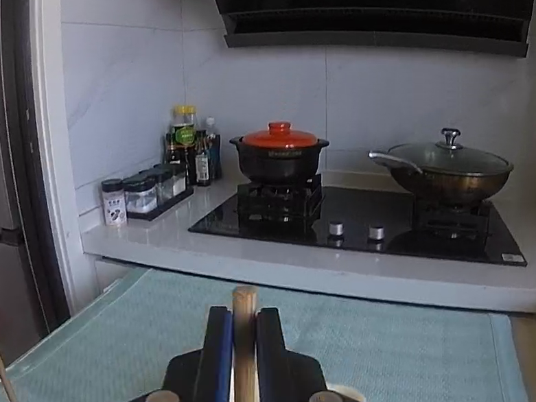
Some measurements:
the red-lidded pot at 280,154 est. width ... 20.1 cm
